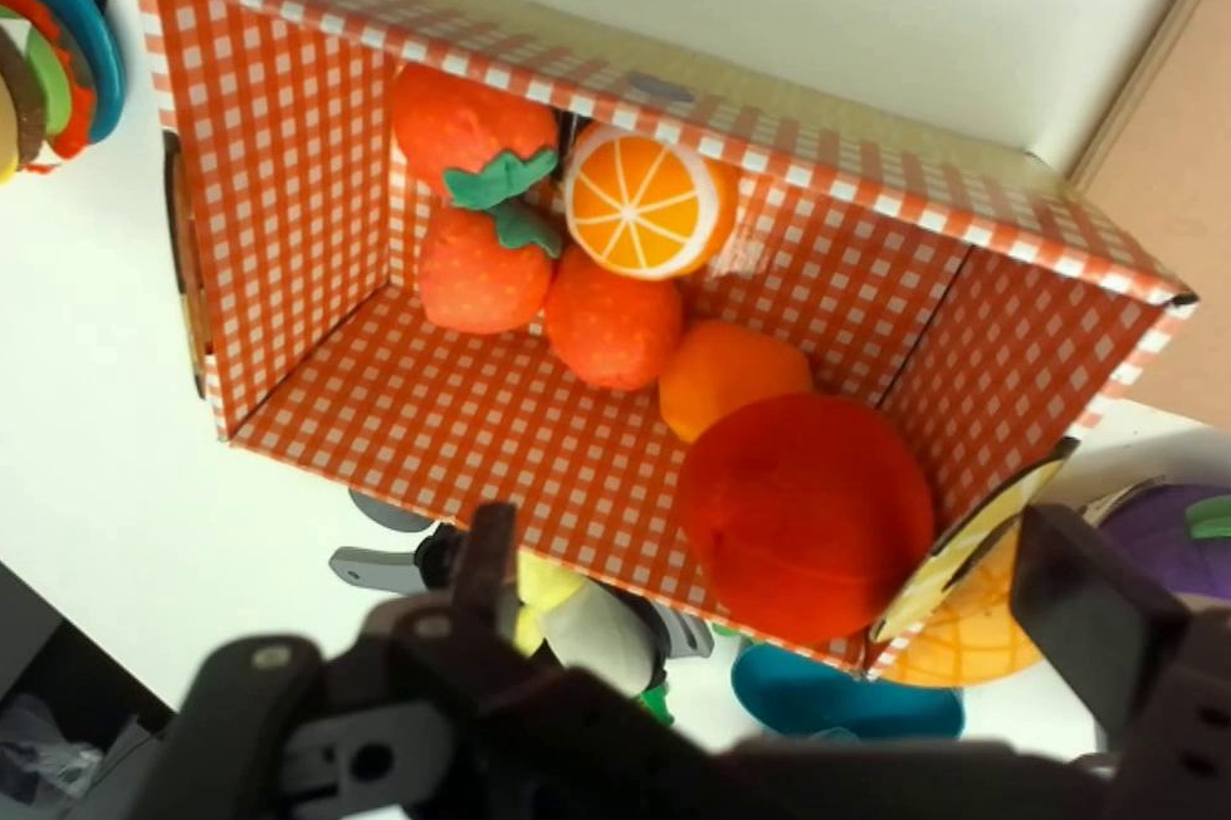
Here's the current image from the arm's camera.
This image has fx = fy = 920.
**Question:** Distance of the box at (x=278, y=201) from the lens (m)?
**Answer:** 0.314 meters

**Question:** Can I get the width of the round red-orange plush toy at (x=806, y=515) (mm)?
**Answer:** 74 millimeters

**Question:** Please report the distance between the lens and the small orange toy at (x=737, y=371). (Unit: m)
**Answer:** 0.332 meters

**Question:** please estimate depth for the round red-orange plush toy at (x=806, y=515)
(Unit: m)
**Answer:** 0.270 meters

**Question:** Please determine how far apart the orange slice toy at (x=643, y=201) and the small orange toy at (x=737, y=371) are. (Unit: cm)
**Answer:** 7.5 centimeters

